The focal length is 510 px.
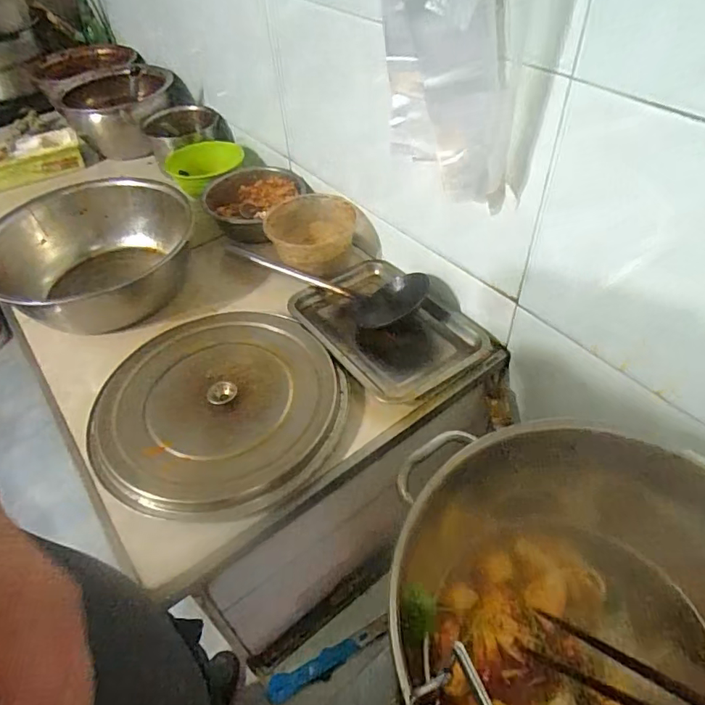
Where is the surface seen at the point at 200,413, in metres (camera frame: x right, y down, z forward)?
(-0.215, 0.086, 0.725)

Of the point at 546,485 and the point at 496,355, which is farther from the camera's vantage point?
the point at 496,355

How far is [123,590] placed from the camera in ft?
1.379

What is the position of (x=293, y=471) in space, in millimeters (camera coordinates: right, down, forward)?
(-75, 150, 644)

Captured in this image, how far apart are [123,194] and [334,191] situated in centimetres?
41.2

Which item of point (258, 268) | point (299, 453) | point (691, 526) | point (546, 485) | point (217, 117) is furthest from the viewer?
point (217, 117)

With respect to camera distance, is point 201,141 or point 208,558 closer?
point 208,558

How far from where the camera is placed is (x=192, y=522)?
24.50 inches

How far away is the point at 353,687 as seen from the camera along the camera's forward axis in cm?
84.0

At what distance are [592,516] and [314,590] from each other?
0.472 metres

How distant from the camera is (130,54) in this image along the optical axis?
148.2cm

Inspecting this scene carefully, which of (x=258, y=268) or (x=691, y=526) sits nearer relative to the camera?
(x=691, y=526)

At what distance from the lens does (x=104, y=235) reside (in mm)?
1018

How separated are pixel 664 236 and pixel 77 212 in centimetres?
99.6

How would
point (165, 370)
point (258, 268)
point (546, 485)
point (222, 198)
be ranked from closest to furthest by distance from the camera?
1. point (546, 485)
2. point (165, 370)
3. point (258, 268)
4. point (222, 198)

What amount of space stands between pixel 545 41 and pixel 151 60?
4.101ft

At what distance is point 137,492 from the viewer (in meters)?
0.639

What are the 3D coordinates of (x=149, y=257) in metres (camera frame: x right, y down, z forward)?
(-0.404, -0.190, 1.020)

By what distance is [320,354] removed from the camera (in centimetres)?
76.9

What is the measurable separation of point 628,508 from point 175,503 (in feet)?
1.685

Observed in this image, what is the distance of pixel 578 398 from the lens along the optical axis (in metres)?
0.704

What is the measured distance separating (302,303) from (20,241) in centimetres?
52.3

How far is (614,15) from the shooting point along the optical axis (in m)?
0.457
